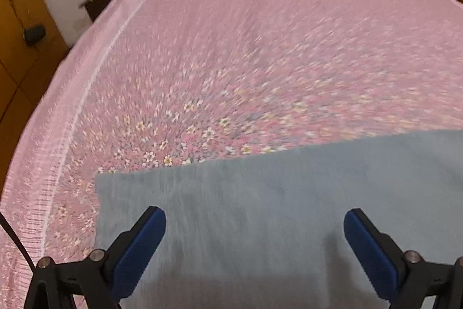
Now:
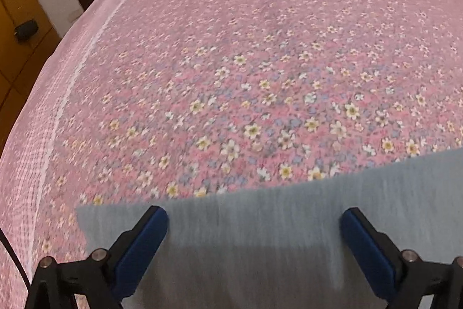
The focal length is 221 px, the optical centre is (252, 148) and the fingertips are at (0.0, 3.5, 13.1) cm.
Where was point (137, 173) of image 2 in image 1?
[143, 152]
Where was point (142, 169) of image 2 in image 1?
[147, 150]
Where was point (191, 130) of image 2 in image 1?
[183, 122]
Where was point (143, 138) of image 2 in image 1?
[148, 129]
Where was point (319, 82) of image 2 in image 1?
[277, 88]
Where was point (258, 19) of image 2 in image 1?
[241, 39]
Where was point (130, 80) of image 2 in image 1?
[139, 86]
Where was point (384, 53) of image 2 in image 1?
[340, 64]
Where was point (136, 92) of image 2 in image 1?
[144, 95]
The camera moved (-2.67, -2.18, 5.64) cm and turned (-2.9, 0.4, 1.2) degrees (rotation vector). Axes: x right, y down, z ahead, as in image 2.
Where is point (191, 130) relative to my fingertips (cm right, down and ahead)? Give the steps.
In image 1: (183, 122)
Lens distortion: too large to triangulate
Estimated depth ≈ 15.1 cm
Right of the camera = (x − centre x) × depth ÷ focal length = (191 − 252) × 15.1 ÷ 221 = -4.2 cm
Down from the camera = (y − centre y) × depth ÷ focal length = (130 − 148) × 15.1 ÷ 221 = -1.2 cm
Offset = (right, down, depth) − fingertips = (-4.2, -1.2, 15.1) − (0.0, 3.5, 13.1) = (-4.2, -4.7, 2.0) cm
Between the fingers? no
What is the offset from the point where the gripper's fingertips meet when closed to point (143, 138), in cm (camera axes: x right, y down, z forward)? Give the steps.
In image 1: (148, 129)
Lens distortion: too large to triangulate
Estimated depth ≈ 15.4 cm
Right of the camera ≈ -8.3 cm
Down from the camera ≈ -0.7 cm
Offset = (right, down, depth) − fingertips = (-8.3, -0.7, 15.4) − (0.0, 3.5, 13.1) = (-8.3, -4.2, 2.3) cm
Between the fingers? no
